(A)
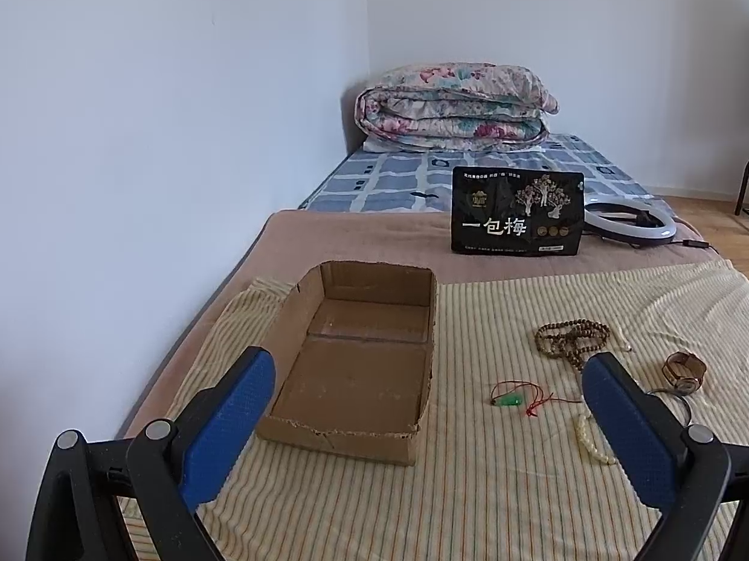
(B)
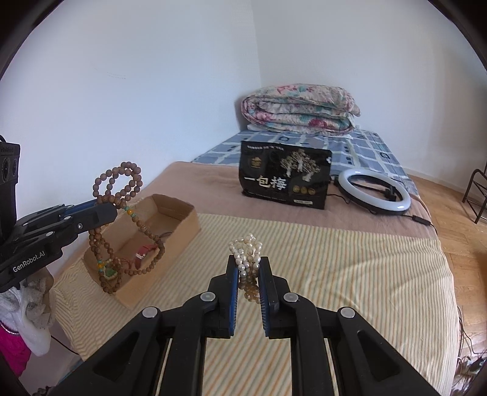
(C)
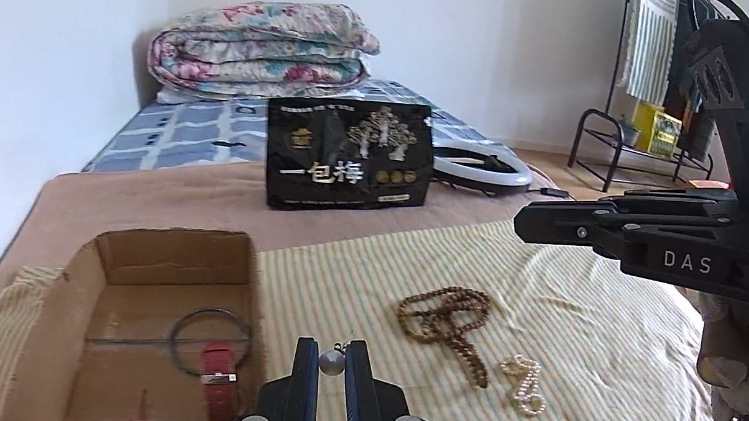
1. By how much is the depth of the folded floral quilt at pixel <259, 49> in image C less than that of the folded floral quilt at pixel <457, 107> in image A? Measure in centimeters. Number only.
21.5
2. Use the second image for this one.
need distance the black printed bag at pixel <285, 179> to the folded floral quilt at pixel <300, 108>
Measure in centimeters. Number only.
79.3
